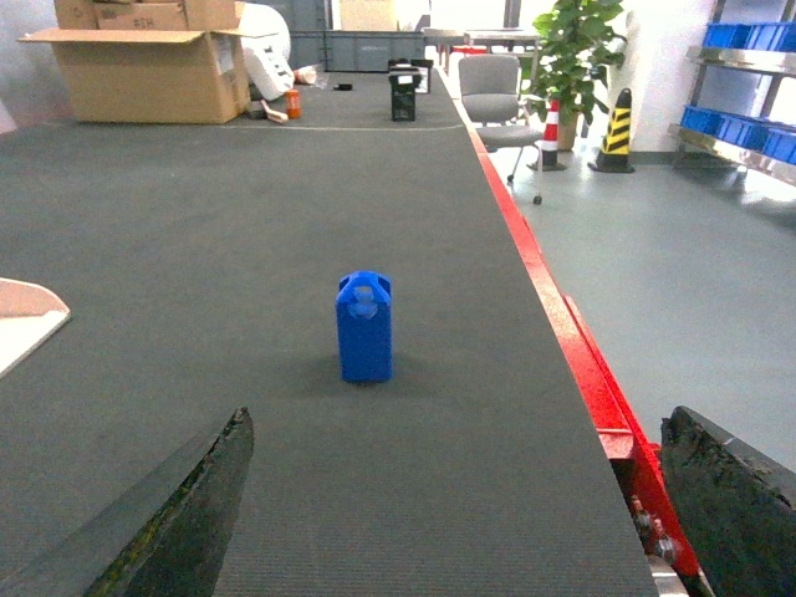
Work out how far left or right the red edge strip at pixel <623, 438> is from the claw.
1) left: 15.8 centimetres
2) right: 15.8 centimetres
2) right: 15.8 centimetres
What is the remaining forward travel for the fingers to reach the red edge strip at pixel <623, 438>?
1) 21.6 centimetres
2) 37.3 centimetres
1) 21.6 centimetres
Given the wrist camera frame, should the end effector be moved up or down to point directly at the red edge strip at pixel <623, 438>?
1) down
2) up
1) down
